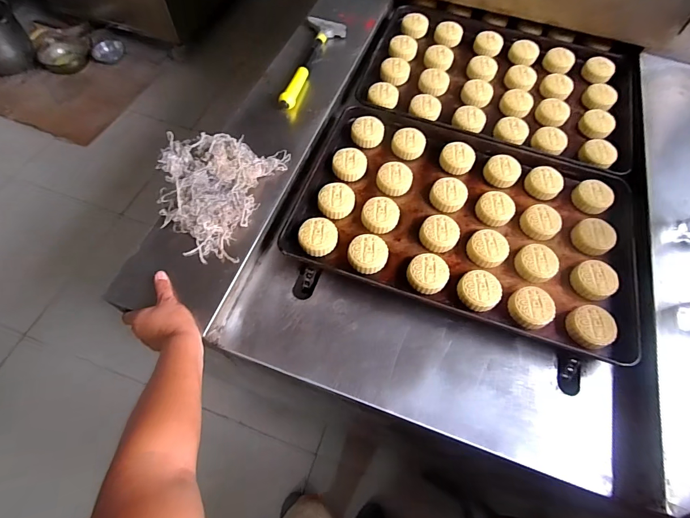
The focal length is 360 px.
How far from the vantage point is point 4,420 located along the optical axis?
140.9 centimetres

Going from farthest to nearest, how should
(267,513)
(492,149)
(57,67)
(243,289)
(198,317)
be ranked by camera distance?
1. (57,67)
2. (267,513)
3. (492,149)
4. (243,289)
5. (198,317)

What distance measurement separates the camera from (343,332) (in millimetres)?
599

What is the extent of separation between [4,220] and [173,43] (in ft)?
4.260

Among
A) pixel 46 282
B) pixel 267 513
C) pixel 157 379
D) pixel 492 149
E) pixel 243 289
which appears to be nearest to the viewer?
pixel 157 379

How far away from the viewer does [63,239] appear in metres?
1.686

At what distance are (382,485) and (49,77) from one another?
8.684 feet

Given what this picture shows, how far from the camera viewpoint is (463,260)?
653mm

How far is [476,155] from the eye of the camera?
2.483 ft

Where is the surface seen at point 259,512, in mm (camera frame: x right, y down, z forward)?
(-282, 834, 1196)

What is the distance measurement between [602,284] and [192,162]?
0.726 metres

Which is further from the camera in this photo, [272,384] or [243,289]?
[272,384]

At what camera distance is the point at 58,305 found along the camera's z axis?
1.558 m

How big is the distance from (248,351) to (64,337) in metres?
1.488

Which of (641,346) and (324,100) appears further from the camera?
(324,100)

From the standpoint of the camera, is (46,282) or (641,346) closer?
(641,346)

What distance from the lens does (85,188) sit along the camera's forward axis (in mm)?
1744

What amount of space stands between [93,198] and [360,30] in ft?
4.958

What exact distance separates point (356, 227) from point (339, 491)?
99.9 cm

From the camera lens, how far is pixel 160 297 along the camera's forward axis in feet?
1.756

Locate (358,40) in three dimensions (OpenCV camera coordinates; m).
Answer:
(0.033, -0.535, 0.891)

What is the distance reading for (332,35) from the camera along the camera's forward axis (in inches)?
33.86

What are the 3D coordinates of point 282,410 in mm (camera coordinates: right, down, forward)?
(-223, 542, 1306)
